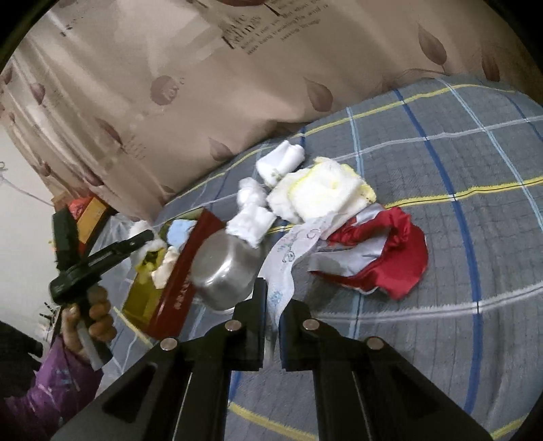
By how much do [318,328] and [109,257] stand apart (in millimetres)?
244

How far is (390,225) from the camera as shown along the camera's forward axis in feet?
0.431

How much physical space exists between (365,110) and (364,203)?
9.51 inches

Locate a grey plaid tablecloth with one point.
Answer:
[458,152]

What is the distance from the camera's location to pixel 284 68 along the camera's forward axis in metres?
0.296

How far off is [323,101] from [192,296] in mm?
420

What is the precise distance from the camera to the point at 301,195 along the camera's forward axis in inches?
8.15

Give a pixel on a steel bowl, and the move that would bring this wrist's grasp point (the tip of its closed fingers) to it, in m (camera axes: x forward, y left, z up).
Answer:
[224, 271], offset (0.099, 0.053, -0.010)

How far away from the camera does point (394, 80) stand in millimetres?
260

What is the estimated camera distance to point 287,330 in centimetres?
7.7

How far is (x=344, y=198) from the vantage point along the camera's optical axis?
0.571ft

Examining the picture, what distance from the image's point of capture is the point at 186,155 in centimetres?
51.7

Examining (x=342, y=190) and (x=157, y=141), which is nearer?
(x=342, y=190)

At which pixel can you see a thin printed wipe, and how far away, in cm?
[288, 258], 12.4 cm

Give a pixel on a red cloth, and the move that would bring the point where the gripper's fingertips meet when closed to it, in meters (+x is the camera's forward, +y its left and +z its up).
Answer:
(394, 258), offset (0.003, -0.089, 0.016)

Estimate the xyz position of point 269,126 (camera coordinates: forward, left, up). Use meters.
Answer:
(0.411, 0.002, 0.224)

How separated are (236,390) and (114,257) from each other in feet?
0.670

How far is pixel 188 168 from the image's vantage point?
0.560 m

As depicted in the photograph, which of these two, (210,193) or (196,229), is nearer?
(196,229)

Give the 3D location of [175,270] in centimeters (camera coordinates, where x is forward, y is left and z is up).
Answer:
(28.3, 14.0, -5.9)

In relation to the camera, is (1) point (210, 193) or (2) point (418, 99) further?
(1) point (210, 193)
